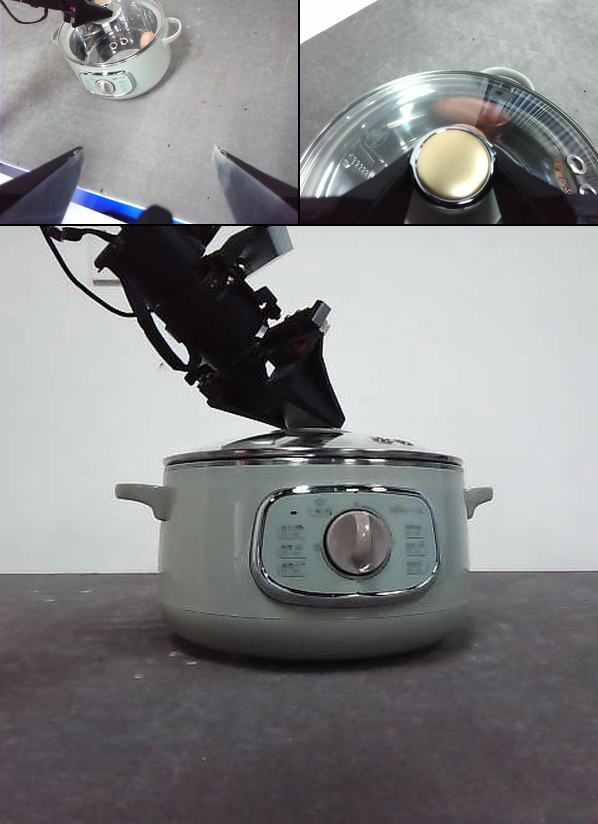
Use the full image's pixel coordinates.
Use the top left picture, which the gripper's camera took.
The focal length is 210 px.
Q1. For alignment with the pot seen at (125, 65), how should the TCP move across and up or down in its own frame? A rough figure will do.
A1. left 5 centimeters, then up 1 centimeter

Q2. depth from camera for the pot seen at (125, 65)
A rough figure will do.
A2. around 41 centimeters

